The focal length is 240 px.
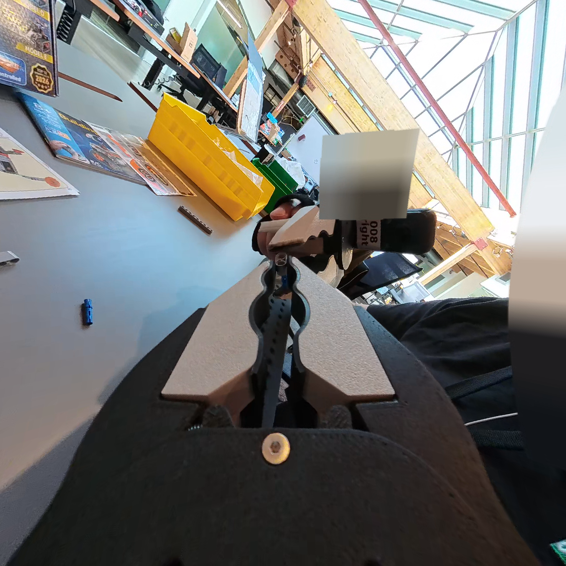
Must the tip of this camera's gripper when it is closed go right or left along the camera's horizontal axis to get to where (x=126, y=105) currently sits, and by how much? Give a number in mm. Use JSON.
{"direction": "left", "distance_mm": 386}

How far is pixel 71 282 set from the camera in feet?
0.686

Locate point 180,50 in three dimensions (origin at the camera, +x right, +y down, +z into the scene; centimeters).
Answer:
(-105.2, -238.1, 243.2)

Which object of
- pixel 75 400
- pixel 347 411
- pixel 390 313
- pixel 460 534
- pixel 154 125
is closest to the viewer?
pixel 460 534

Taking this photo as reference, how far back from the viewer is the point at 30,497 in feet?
0.403

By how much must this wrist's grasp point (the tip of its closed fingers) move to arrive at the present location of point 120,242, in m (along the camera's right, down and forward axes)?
(-0.192, -0.034, 0.129)

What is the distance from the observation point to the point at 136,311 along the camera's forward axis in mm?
237

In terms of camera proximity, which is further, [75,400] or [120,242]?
[120,242]

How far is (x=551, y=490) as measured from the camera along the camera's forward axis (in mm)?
163

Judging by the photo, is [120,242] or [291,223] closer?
[291,223]

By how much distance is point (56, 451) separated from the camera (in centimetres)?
13.9

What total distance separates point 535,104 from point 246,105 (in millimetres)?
6617

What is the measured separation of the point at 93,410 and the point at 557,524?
313 mm

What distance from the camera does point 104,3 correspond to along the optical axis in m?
1.533

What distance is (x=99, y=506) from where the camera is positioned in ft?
0.140

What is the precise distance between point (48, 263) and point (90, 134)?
30.3 centimetres

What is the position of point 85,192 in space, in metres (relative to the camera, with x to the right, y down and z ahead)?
(-0.244, -0.112, 0.293)

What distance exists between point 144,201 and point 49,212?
148 mm

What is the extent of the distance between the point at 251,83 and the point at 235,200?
3.506 feet

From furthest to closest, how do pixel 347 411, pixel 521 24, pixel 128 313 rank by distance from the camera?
pixel 521 24 > pixel 128 313 > pixel 347 411

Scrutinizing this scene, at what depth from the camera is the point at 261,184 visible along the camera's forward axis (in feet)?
2.379

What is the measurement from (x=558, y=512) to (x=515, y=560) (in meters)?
0.209

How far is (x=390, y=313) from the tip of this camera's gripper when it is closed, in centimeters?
32.7

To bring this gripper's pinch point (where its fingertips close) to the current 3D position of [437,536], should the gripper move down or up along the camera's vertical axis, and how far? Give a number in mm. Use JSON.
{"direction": "down", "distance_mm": 56}

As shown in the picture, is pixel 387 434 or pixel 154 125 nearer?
pixel 387 434

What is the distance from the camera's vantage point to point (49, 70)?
317mm

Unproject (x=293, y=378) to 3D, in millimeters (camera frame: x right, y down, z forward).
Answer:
(3, 31, 78)
